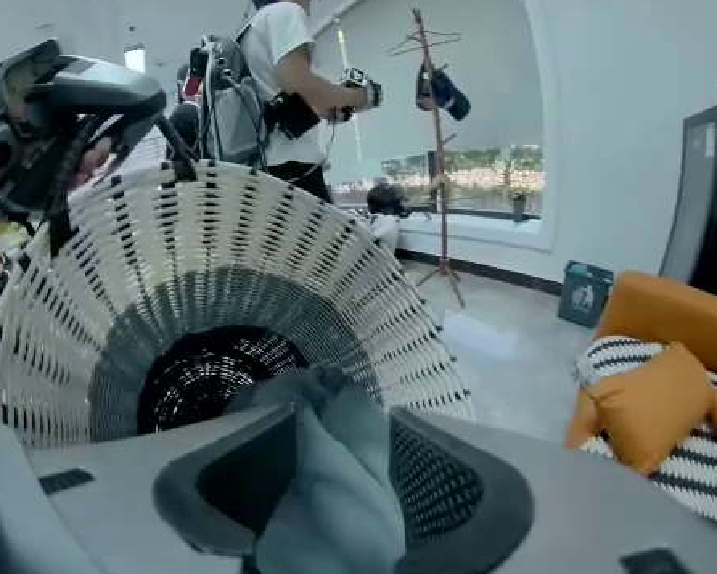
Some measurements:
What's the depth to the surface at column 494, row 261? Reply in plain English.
Depth: 155 cm.
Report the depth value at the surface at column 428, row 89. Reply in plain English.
About 107 cm.
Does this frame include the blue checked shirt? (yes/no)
No.
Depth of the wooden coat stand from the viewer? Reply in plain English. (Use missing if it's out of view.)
Approximately 119 cm.
